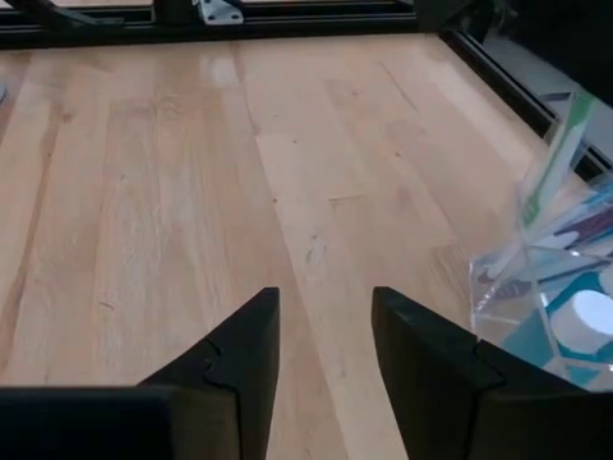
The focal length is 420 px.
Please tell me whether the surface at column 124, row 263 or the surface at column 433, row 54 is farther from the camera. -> The surface at column 433, row 54
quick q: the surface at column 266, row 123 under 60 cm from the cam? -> Yes
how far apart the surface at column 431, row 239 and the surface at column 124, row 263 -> 23.9 cm
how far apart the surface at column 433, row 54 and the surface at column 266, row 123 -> 28.6 cm
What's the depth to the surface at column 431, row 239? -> 34.1 cm
